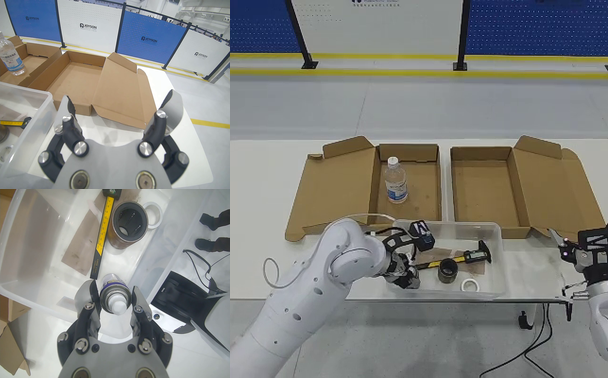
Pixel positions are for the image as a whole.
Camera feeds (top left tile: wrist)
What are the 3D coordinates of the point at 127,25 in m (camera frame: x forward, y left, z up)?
(1.904, -0.297, 1.513)

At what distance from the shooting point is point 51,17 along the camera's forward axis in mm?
1901

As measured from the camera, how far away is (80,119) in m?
0.29

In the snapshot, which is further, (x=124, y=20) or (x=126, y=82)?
(x=124, y=20)

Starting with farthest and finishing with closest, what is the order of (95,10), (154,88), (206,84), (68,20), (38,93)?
(206,84) → (68,20) → (95,10) → (154,88) → (38,93)

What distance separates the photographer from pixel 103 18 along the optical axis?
1859 millimetres

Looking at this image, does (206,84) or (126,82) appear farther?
(206,84)

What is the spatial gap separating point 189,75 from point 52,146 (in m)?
3.16

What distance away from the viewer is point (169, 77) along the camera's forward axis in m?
2.09

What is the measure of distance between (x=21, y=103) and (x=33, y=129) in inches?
7.33

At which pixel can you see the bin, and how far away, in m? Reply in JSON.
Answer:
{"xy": [23, 114], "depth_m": 0.259}

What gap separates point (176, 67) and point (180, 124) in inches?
107.90

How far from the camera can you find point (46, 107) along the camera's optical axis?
0.20 meters

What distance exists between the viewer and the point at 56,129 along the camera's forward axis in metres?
0.07

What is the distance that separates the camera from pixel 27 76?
368 mm

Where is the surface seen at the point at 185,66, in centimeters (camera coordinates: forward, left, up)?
(235.9, -201.4, 71.6)

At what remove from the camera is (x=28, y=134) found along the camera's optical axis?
0.16m

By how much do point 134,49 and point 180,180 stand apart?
2.50 meters
